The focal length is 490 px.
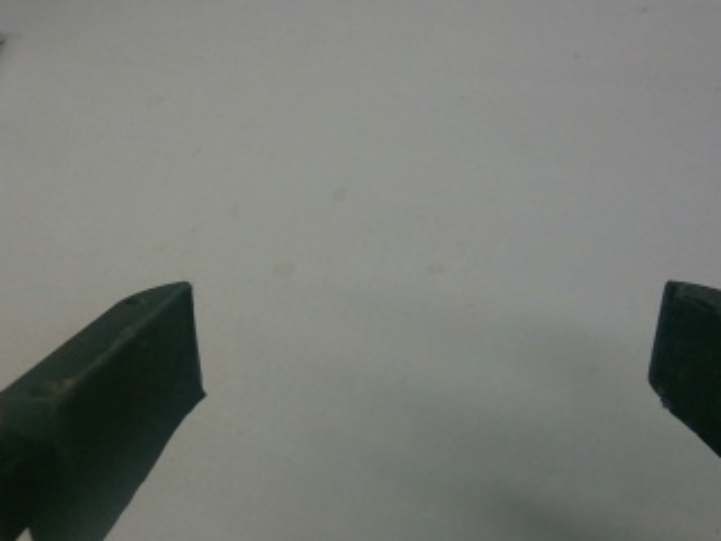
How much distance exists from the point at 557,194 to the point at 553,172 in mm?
13

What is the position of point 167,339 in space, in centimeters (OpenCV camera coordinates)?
(-3.2, 1.1, 8.2)

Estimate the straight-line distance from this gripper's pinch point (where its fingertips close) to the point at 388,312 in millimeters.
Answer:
63

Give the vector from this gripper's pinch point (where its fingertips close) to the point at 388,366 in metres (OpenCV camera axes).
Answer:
(-0.003, 0.025, 0.050)

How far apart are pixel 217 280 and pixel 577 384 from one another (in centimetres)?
13.8

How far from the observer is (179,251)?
21.5cm

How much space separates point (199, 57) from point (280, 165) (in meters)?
0.151

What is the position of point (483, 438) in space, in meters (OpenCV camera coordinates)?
(0.036, 0.049, 0.142)

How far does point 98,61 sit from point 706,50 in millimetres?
389

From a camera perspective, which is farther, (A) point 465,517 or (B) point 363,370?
(B) point 363,370

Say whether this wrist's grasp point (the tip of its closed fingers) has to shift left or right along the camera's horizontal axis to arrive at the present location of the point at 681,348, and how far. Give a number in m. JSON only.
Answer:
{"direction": "right", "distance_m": 0.044}

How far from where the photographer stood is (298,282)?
191 mm

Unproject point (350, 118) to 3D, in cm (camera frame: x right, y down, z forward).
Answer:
(-0.5, -7.7, 24.9)

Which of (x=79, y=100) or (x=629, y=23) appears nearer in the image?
(x=629, y=23)

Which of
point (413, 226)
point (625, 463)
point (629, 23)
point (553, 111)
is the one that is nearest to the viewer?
point (625, 463)

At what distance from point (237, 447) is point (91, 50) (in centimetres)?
36.2

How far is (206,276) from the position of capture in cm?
20.3

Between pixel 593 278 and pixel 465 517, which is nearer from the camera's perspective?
pixel 465 517

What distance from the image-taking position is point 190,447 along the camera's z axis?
160mm

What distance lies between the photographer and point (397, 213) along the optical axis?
0.202 metres

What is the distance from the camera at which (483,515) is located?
13.0 centimetres

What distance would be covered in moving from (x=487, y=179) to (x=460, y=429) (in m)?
0.106

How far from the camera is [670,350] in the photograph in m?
0.087

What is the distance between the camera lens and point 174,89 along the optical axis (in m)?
0.313

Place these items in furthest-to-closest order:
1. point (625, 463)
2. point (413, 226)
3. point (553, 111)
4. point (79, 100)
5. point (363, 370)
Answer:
point (79, 100)
point (553, 111)
point (413, 226)
point (363, 370)
point (625, 463)

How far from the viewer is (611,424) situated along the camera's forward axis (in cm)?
13.7

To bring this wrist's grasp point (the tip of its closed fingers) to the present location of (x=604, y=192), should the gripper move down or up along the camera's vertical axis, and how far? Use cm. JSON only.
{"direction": "up", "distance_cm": 3.7}
